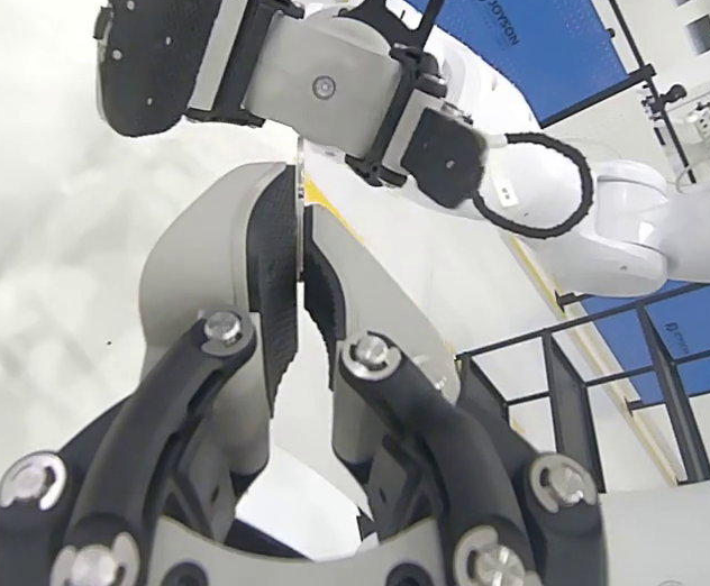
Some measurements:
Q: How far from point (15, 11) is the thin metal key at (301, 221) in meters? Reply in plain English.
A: That's roughly 0.29 m.
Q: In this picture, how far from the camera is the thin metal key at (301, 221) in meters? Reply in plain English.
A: Somewhere near 0.12 m.
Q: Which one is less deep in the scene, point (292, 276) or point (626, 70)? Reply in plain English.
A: That would be point (292, 276).
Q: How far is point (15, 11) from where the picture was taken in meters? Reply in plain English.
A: Looks like 0.28 m.
